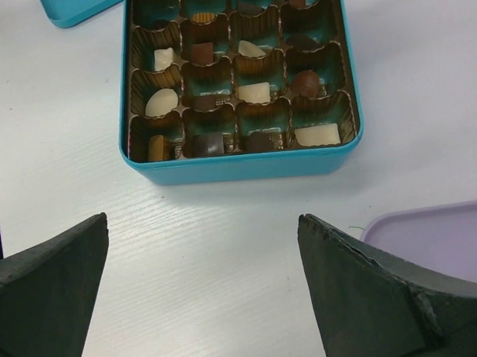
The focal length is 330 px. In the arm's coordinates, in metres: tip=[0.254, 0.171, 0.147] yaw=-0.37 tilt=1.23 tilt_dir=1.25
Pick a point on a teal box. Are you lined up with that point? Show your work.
Teal box: pixel (174, 23)
Spot straight below the gripper: (224, 258)
Offset right in the picture: about -0.039 m
Offset up in the picture: about 0.207 m
Picture right, in the arm's axes = (cos(yaw), sin(yaw)) = (cos(-0.37), sin(-0.37)) = (0.932, -0.362)
Picture up, in the arm's axes = (-sin(yaw), cos(yaw)) = (0.362, 0.932)
Move = offset right * picture right + offset up * picture up = -0.039 * (0.932, -0.362) + 0.207 * (0.362, 0.932) = (0.039, 0.207) m
New position = tip + move = (0.254, 0.171) + (0.039, 0.207) = (0.293, 0.378) m
Distance to move = sqrt(0.039^2 + 0.207^2) = 0.211 m
Lined up (within 0.02 m)? 0.211 >= 0.02, so no
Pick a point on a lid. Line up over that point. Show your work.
Lid: pixel (62, 12)
Spot straight below the gripper: (224, 258)
Offset right in the picture: about -0.190 m
Offset up in the picture: about 0.293 m
Picture right, in the arm's axes = (cos(yaw), sin(yaw)) = (cos(-0.37), sin(-0.37)) = (0.932, -0.362)
Picture up, in the arm's axes = (-sin(yaw), cos(yaw)) = (0.362, 0.932)
Move = offset right * picture right + offset up * picture up = -0.190 * (0.932, -0.362) + 0.293 * (0.362, 0.932) = (-0.071, 0.342) m
New position = tip + move = (0.254, 0.171) + (-0.071, 0.342) = (0.183, 0.513) m
Distance to move = sqrt((-0.071)^2 + 0.342^2) = 0.349 m
Lined up before moving (within 0.02 m)? 0.349 >= 0.02, so no
